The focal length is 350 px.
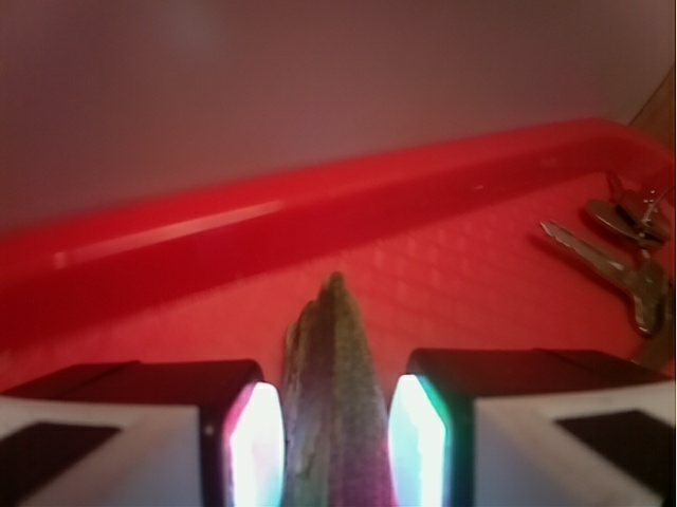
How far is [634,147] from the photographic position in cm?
15.0
